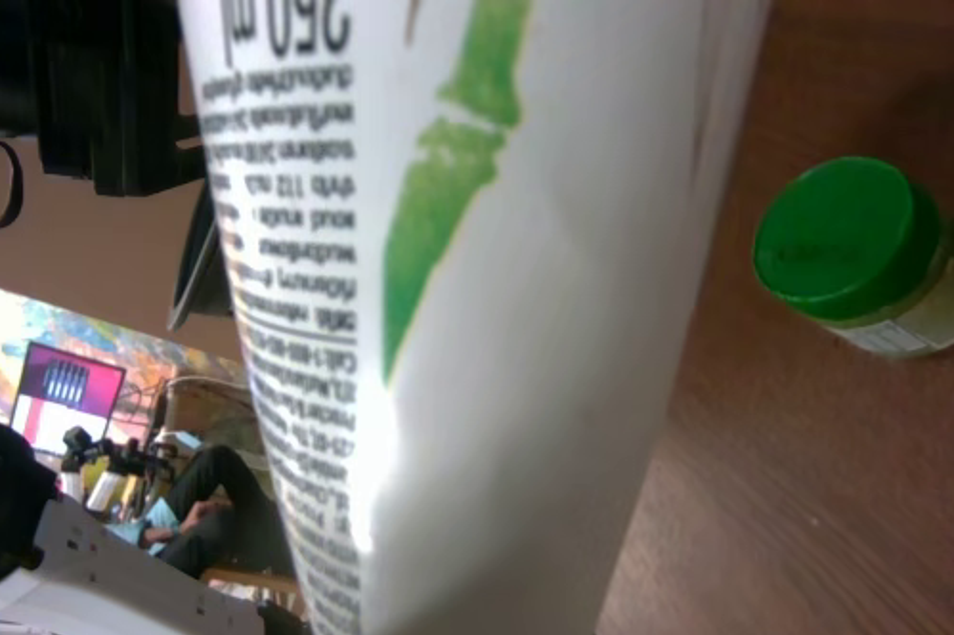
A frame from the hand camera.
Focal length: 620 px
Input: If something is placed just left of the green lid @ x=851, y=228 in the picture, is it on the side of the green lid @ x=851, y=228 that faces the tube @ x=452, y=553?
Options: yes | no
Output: yes
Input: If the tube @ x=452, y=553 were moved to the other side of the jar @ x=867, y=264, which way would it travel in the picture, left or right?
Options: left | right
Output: right
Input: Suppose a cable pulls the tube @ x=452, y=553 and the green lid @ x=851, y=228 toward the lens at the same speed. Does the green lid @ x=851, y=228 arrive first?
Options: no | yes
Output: no
